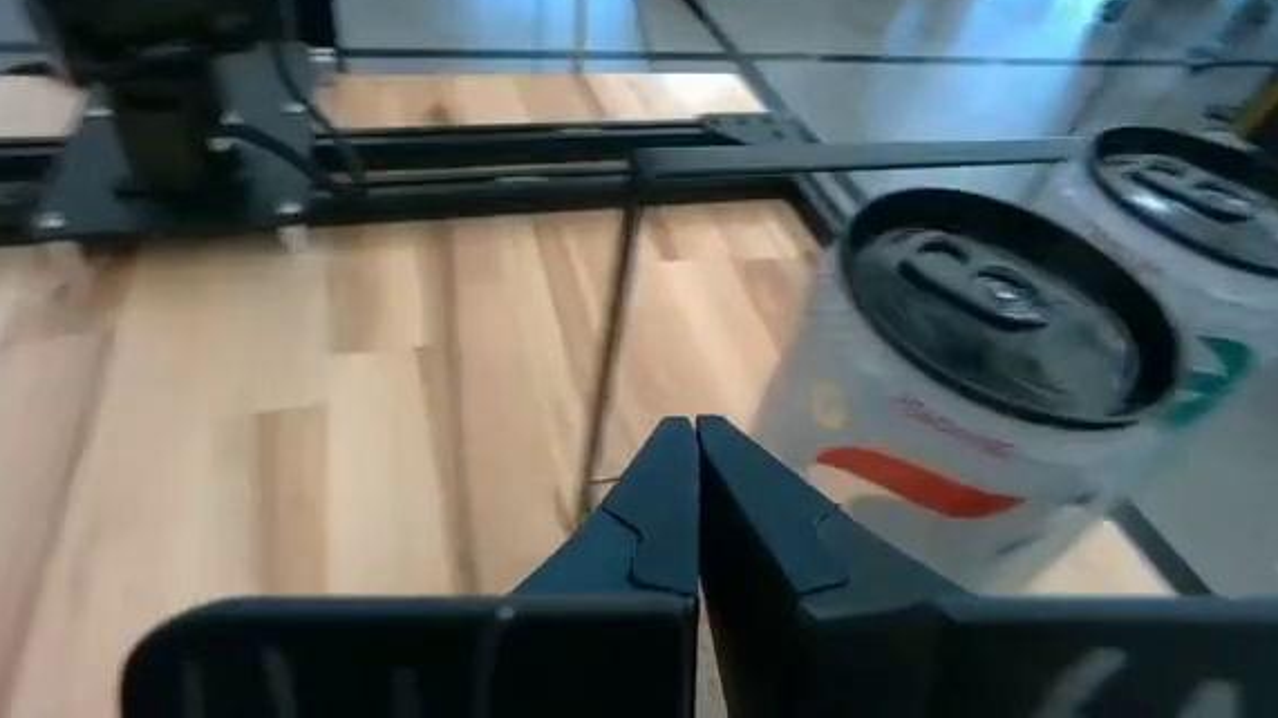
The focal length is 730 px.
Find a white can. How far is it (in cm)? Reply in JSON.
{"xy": [1223, 229], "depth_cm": 14.2}
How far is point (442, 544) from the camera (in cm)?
28.4
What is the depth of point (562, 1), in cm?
284.1
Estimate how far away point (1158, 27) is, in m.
3.641
